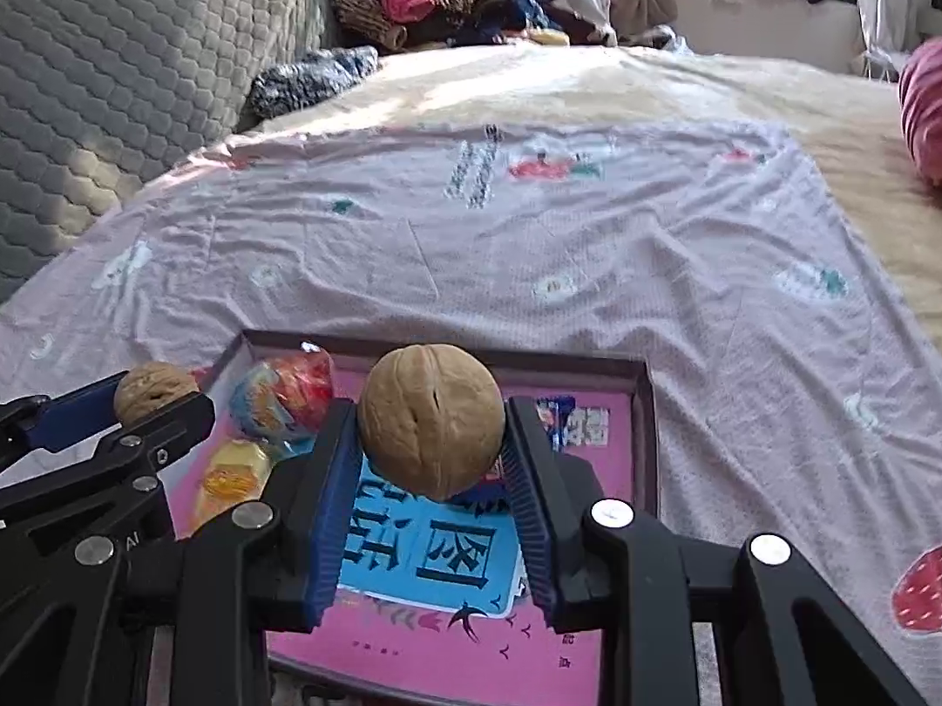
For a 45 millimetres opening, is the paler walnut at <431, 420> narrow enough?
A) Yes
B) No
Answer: A
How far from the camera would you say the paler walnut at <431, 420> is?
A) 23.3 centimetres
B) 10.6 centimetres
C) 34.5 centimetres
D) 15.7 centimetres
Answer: B
